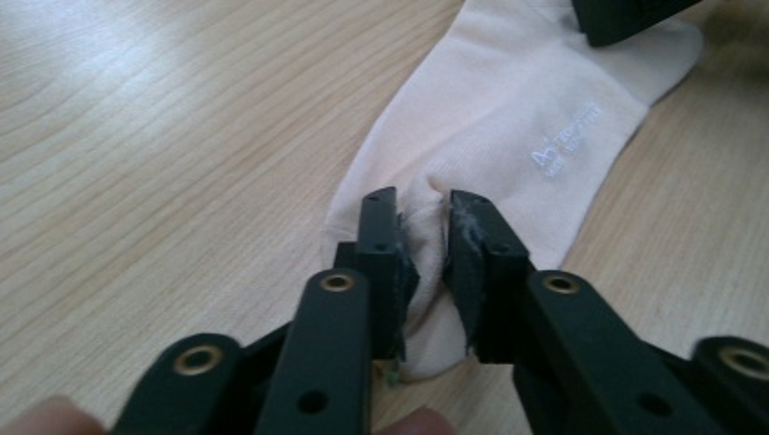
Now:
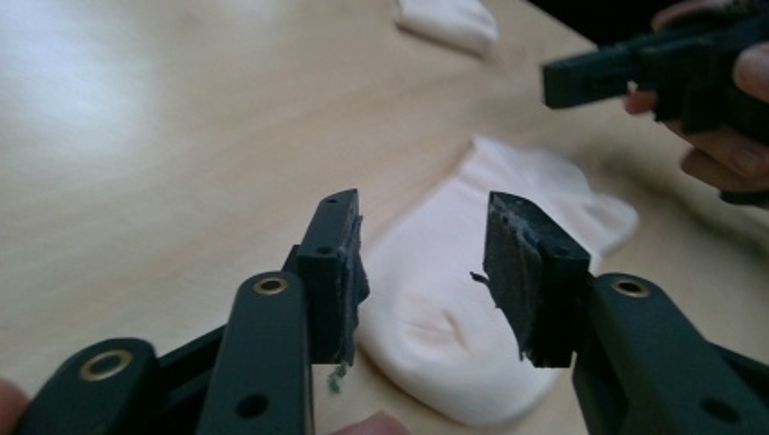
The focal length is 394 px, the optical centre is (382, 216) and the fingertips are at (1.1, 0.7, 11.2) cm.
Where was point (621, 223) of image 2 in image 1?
[677, 57]
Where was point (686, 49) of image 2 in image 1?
out of view
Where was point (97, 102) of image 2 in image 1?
out of view
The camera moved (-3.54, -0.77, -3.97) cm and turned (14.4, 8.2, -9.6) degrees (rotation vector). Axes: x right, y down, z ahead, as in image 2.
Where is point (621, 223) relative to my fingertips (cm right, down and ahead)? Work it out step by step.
In image 1: (677, 57)
Lens distortion: small
With the camera's turn undone = (677, 57) rotated by (-14.4, -8.2, 9.6) degrees = (597, 211)
Parallax in x = 597 − 621 = -24 px
Pixels from centre = 597 − 382 = 215 px
Depth = (focal length × move right − pixels from centre × move ahead) / parallax = (394 × (-3.54) − 215 × (-3.97)) / (-24) = (-1394.76 − (-853.55)) / (-24) = -541.21 / (-24) = 22.6 cm
Right of the camera = (x − centre x) × depth / focal length = (621 − 382) × 22.6 / 394 = 13.7 cm
Down from the camera = (y − centre y) × depth / focal length = (223 − 216) × 22.6 / 394 = 0.4 cm
From the fingertips = (right, down, depth) − fingertips = (13.7, 0.4, 22.6) − (1.1, 0.7, 11.2) = (12.6, -0.3, 11.4) cm
Between the fingers? no
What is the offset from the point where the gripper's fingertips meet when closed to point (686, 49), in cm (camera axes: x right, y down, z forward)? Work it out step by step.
In image 1: out of view, so can't triangulate
Estimated depth ≈ 18.7 cm
Right of the camera ≈ 14.6 cm
Down from the camera ≈ -8.0 cm
From the fingertips = (right, down, depth) − fingertips = (14.6, -8.0, 18.7) − (1.1, 0.7, 11.2) = (13.5, -8.7, 7.5) cm
Between the fingers? no
